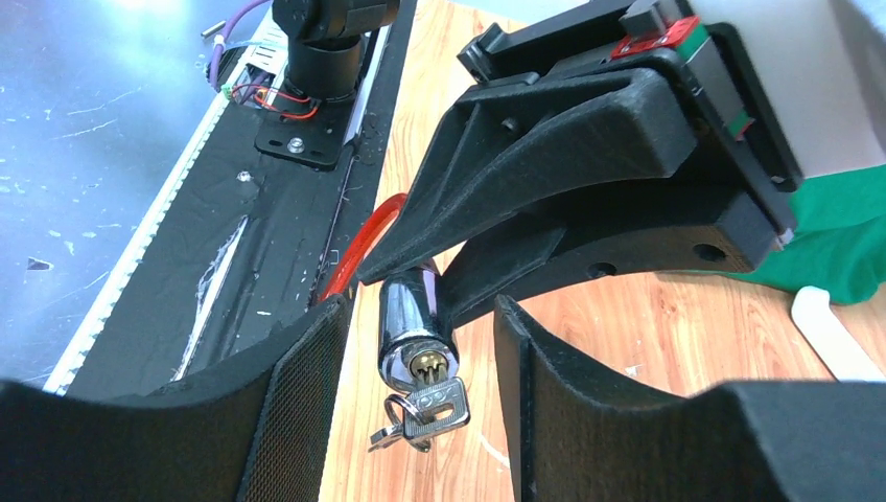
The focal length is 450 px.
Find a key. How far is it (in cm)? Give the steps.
Position in the image: (441, 397)
Opposite edges: (403, 424), (467, 400)
Apparent span = sqrt((467 - 403)^2 + (424 - 400)^2) = 68 px
Actual span: about 1.8 cm
Depth = focal length * actual span / apparent span = 450 * 1.8 / 68 = 11.9 cm
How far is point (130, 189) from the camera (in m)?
0.329
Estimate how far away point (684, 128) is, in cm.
9.7
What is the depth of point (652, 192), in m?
0.122
